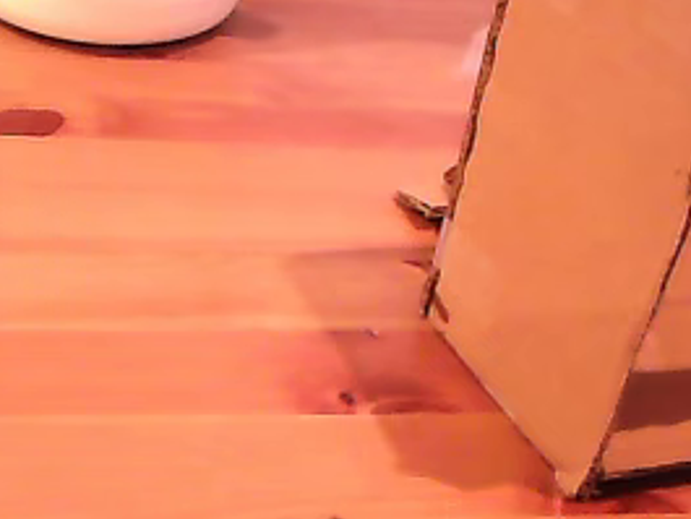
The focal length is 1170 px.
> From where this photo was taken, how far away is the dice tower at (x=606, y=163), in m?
0.309 m
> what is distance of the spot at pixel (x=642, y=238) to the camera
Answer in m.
0.300 m
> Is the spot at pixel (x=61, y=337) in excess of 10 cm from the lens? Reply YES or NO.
YES
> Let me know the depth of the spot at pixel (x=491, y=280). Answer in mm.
362 mm
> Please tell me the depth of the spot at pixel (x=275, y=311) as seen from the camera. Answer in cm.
39.5 cm
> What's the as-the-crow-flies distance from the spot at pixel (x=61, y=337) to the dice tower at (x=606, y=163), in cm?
17.4 cm
